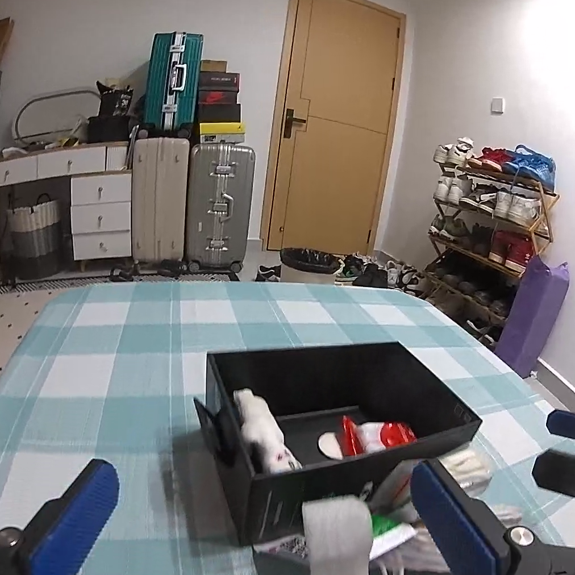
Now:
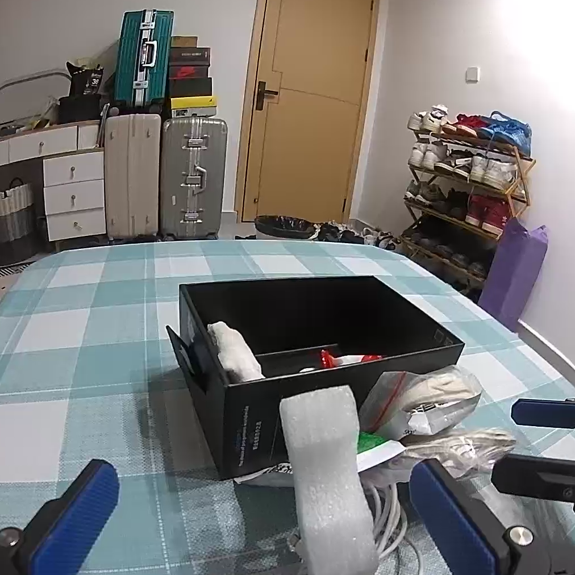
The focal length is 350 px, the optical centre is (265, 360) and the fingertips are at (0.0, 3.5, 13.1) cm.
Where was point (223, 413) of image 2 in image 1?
[247, 498]
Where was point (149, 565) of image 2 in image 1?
out of view
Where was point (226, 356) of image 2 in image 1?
[251, 427]
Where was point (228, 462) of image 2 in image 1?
[249, 533]
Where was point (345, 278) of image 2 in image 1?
[370, 346]
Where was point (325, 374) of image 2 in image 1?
[345, 465]
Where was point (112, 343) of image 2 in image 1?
[137, 395]
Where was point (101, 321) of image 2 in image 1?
[127, 370]
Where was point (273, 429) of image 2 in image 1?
[293, 507]
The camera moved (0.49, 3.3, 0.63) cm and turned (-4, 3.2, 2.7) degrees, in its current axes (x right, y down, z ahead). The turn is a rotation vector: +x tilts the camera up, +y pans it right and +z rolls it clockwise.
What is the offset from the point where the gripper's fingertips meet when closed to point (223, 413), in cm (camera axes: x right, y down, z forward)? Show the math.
Same point in image 1: (247, 498)
Lens distortion: too large to triangulate
Depth by eye ≈ 16.4 cm
Right of the camera = (x − centre x) × depth ÷ focal length = (223 − 265) × 16.4 ÷ 350 = -2.0 cm
Down from the camera = (y − centre y) × depth ÷ focal length = (413 − 360) × 16.4 ÷ 350 = 2.5 cm
From the fingertips = (right, down, depth) − fingertips = (-2.0, 2.5, 16.4) − (0.0, 3.5, 13.1) = (-2.0, -1.0, 3.3) cm
Between the fingers? no
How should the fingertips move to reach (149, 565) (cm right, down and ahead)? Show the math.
Same point in image 1: out of view, so can't triangulate
Depth by eye ≈ 14.7 cm
Right of the camera ≈ -5.8 cm
Down from the camera ≈ 10.3 cm
From the fingertips = (right, down, depth) − fingertips = (-5.8, 10.3, 14.7) − (0.0, 3.5, 13.1) = (-5.8, 6.8, 1.6) cm
Between the fingers? no
